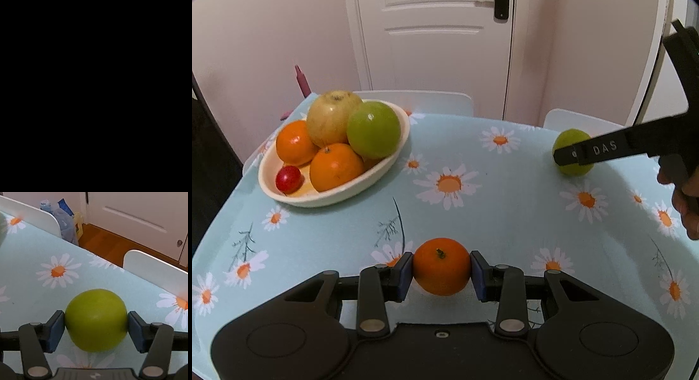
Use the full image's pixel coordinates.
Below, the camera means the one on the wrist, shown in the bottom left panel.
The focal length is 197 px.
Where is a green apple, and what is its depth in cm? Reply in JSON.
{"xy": [96, 320], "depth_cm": 12.5}
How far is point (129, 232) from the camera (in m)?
1.362
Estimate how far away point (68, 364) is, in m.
0.163
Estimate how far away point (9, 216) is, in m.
0.325
